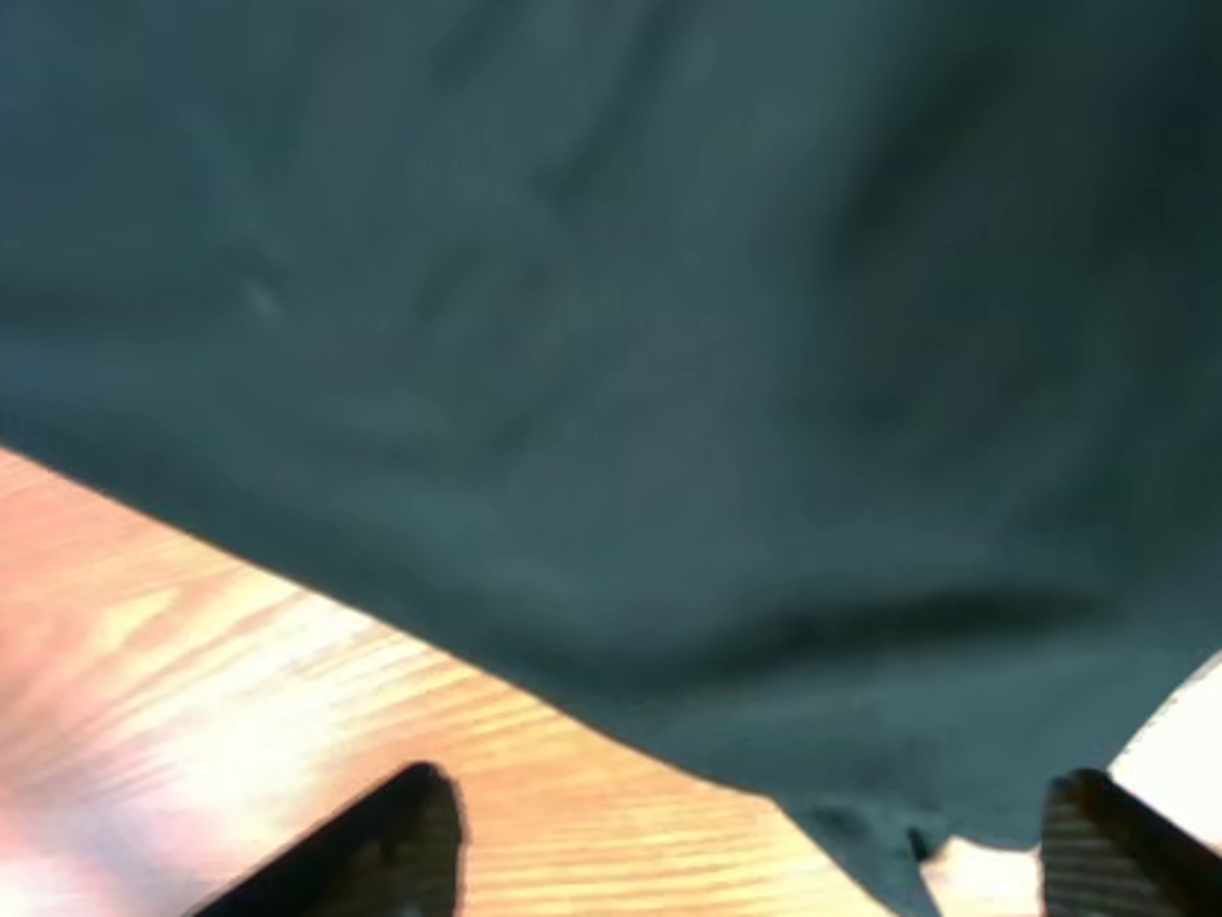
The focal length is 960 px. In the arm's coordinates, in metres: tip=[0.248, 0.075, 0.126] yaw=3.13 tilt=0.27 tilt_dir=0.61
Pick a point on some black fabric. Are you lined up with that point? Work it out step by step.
Black fabric: at (773, 317)
Where the gripper would land: (897, 282)
Offset right in the picture ≈ -0.027 m
Offset up in the picture ≈ -0.011 m
Picture right, in the arm's axes = (cos(yaw), sin(yaw)) = (cos(3.13), sin(3.13)) = (-1.000, 0.012)
Picture up, in the arm's axes = (-sin(yaw), cos(yaw)) = (-0.012, -1.000)
Move = offset right · picture right + offset up · picture up = -0.027 · (-1.000, 0.012) + (-0.011) · (-0.012, -1.000) = (0.027, 0.011) m
Target = tip + move = (0.248, 0.075) + (0.027, 0.011) = (0.275, 0.086) m
Distance to move = √(0.027² + 0.011²) = 0.029 m
Lined up (within 0.02 m)? 0.029 ≥ 0.02, so no
